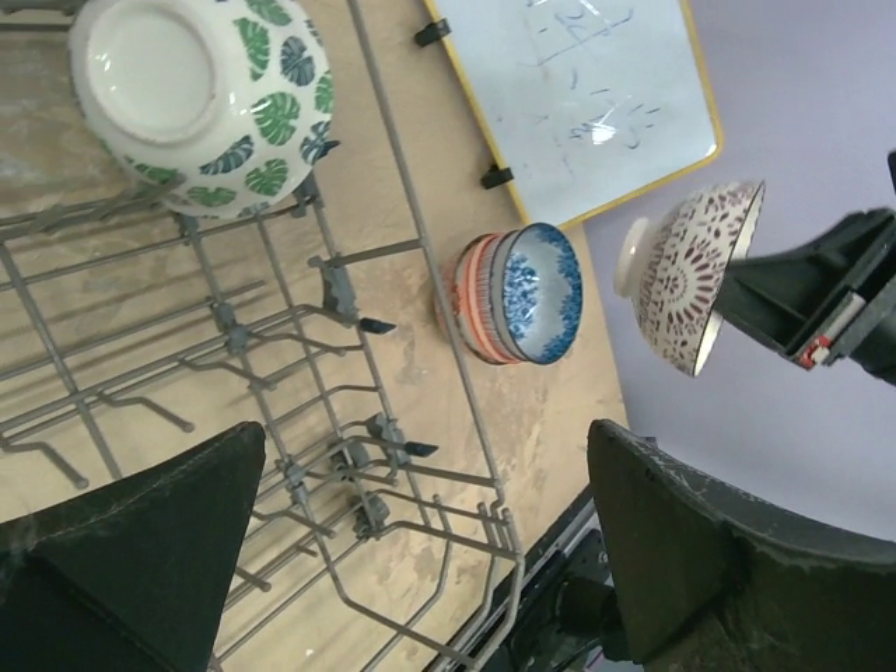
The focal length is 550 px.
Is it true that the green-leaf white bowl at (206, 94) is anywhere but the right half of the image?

Yes.

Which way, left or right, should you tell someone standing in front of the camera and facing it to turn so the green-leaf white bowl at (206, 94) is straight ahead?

Right.

